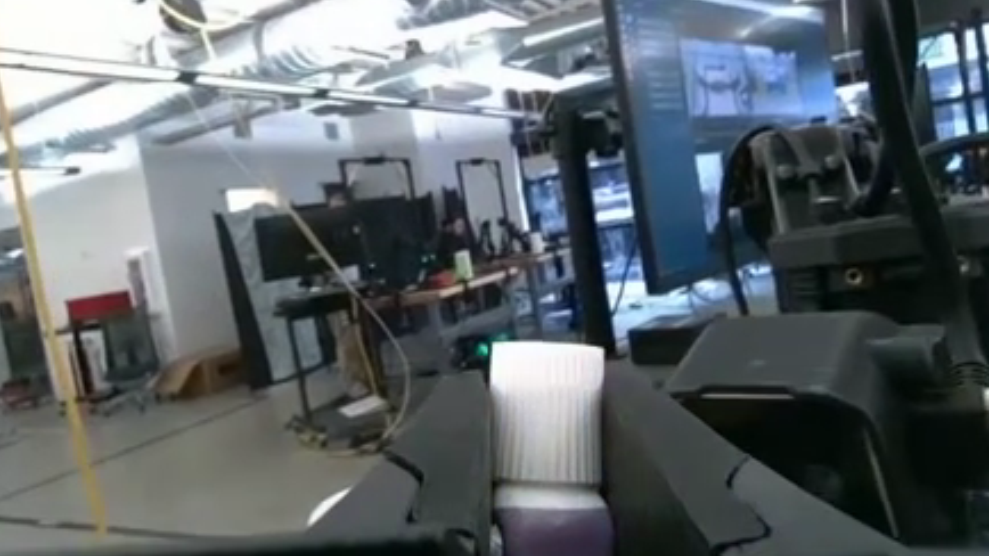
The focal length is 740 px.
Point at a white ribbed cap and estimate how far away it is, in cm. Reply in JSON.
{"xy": [548, 377], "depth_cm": 9.7}
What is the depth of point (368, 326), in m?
5.098
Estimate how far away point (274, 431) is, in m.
5.165
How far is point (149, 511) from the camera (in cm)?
396.9
